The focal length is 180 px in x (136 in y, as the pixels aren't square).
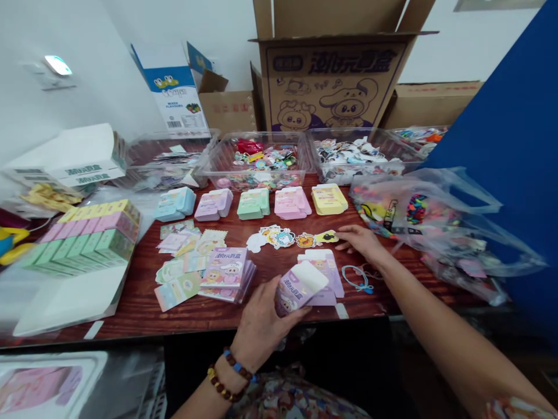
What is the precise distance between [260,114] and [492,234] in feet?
3.790

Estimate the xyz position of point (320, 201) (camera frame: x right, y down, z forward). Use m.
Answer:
(0.125, -0.032, 0.539)

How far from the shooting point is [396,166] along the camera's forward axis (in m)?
0.630

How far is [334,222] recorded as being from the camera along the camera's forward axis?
1.713ft

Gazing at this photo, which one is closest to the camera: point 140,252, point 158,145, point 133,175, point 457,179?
point 457,179

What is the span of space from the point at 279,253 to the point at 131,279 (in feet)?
1.118

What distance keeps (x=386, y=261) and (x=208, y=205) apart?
1.549ft

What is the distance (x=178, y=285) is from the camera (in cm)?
38.4

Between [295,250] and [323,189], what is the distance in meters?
0.277

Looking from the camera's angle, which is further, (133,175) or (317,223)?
(133,175)

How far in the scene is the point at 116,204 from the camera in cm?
47.6

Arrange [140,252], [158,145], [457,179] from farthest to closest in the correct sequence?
[158,145] → [140,252] → [457,179]

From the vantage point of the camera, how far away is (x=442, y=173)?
43.0 centimetres

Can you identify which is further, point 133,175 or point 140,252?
point 133,175

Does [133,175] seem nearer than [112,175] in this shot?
No

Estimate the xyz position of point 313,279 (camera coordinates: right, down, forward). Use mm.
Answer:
(59, 154, 303)

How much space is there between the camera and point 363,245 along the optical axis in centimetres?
37.1

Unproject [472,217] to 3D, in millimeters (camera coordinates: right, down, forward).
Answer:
(444, 24, 415)

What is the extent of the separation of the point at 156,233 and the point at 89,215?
155mm

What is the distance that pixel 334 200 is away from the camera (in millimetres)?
531

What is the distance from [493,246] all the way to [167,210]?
790 millimetres

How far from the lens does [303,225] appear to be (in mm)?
518

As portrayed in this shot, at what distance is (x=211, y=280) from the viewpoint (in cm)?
30.6
